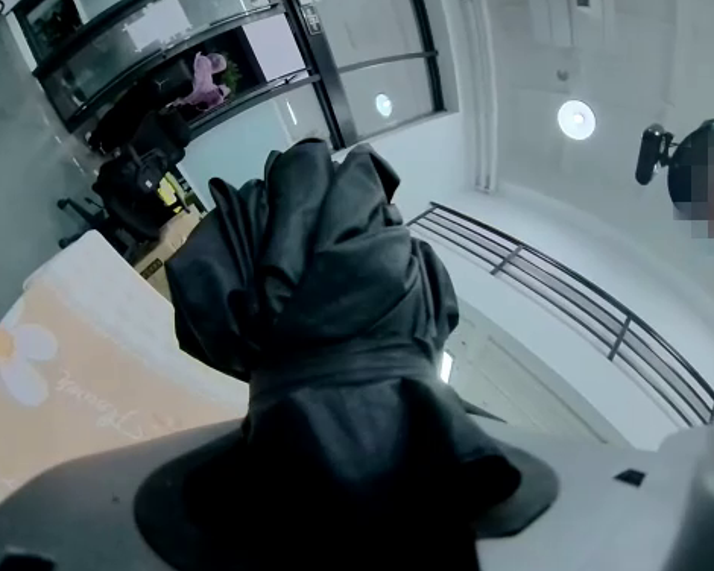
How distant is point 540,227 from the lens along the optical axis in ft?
8.54

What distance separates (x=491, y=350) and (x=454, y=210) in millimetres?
1994

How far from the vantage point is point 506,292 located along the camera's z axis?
199.9cm

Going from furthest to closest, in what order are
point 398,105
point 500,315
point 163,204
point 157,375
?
point 398,105
point 500,315
point 163,204
point 157,375

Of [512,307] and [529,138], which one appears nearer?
[512,307]

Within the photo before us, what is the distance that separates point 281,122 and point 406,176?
5.623 ft

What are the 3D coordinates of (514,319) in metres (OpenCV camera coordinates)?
(1.412, 0.286, 1.804)

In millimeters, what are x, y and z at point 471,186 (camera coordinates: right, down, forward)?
(1998, -1774, 3654)

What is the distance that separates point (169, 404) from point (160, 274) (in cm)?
157.6

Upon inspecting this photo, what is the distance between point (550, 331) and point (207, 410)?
238.6 cm

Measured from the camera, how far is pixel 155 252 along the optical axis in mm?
1356

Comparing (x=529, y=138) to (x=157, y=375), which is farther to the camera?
(x=529, y=138)

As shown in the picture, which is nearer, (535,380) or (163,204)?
(163,204)

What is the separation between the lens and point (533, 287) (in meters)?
2.04

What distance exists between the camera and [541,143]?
235.7 centimetres

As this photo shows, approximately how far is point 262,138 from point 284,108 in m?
0.42

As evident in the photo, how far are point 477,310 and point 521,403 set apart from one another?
150.9 cm

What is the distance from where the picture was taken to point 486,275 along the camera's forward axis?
2.18 metres

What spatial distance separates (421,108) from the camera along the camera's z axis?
2874 mm

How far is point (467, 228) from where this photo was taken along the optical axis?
285.8cm

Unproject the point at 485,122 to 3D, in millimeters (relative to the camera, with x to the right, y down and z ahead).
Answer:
(1850, -2416, 2741)

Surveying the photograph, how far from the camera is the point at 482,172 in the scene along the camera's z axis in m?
3.26

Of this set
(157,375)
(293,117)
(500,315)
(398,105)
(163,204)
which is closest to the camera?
(157,375)
